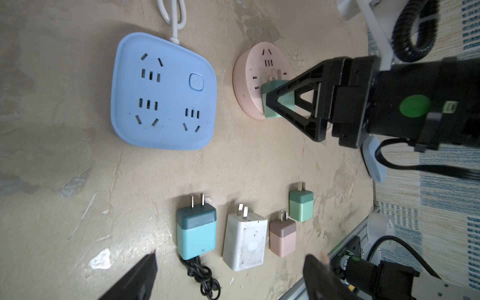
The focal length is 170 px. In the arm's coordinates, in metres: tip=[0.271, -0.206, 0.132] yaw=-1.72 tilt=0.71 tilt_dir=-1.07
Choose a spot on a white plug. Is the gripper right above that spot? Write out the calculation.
White plug: at (245, 233)
Spot straight below the gripper: (174, 188)
Gap right in the image ~ 0.080 m
Gap up in the image ~ -0.063 m
Image right, in the arm's axes = (cos(yaw), sin(yaw)) = (cos(-1.72), sin(-1.72)) = (-0.149, -0.989)
Image up, in the arm's axes = (-sin(yaw), cos(yaw)) = (0.989, -0.149)
Move = gap right * image right + gap up * image up = 0.080 * (-0.149, -0.989) + (-0.063) * (0.989, -0.149) = (-0.074, -0.070) m
Target = tip + move = (0.271, -0.206) + (-0.074, -0.070) = (0.197, -0.276) m
Length of the move = sqrt((-0.074)**2 + (-0.070)**2) = 0.102 m
Lined up (within 0.02 m)? 0.102 >= 0.02, so no
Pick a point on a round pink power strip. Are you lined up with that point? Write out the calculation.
Round pink power strip: at (262, 66)
Spot straight below the gripper: (174, 188)
Gap right in the image ~ 0.128 m
Gap up in the image ~ 0.152 m
Image right, in the arm's axes = (cos(yaw), sin(yaw)) = (cos(-1.72), sin(-1.72)) = (-0.149, -0.989)
Image up, in the arm's axes = (-sin(yaw), cos(yaw)) = (0.989, -0.149)
Move = gap right * image right + gap up * image up = 0.128 * (-0.149, -0.989) + 0.152 * (0.989, -0.149) = (0.131, -0.149) m
Target = tip + move = (0.271, -0.206) + (0.131, -0.149) = (0.402, -0.355) m
Length of the move = sqrt(0.131**2 + (-0.149)**2) = 0.198 m
Lined up (within 0.02 m)? 0.198 >= 0.02, so no
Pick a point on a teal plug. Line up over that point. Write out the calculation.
Teal plug: at (195, 218)
Spot straight below the gripper: (174, 188)
Gap right in the image ~ 0.015 m
Gap up in the image ~ -0.028 m
Image right, in the arm's axes = (cos(yaw), sin(yaw)) = (cos(-1.72), sin(-1.72)) = (-0.149, -0.989)
Image up, in the arm's axes = (-sin(yaw), cos(yaw)) = (0.989, -0.149)
Move = gap right * image right + gap up * image up = 0.015 * (-0.149, -0.989) + (-0.028) * (0.989, -0.149) = (-0.030, -0.011) m
Target = tip + move = (0.271, -0.206) + (-0.030, -0.011) = (0.241, -0.217) m
Length of the move = sqrt((-0.030)**2 + (-0.011)**2) = 0.032 m
Already lined up (within 0.02 m)? 0.032 >= 0.02, so no
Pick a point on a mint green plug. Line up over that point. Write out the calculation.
Mint green plug: at (300, 201)
Spot straight below the gripper: (174, 188)
Gap right in the image ~ 0.216 m
Gap up in the image ~ -0.056 m
Image right, in the arm's axes = (cos(yaw), sin(yaw)) = (cos(-1.72), sin(-1.72)) = (-0.149, -0.989)
Image up, in the arm's axes = (-sin(yaw), cos(yaw)) = (0.989, -0.149)
Move = gap right * image right + gap up * image up = 0.216 * (-0.149, -0.989) + (-0.056) * (0.989, -0.149) = (-0.088, -0.205) m
Target = tip + move = (0.271, -0.206) + (-0.088, -0.205) = (0.183, -0.411) m
Length of the move = sqrt((-0.088)**2 + (-0.205)**2) = 0.223 m
Already lined up (within 0.02 m)? 0.223 >= 0.02, so no
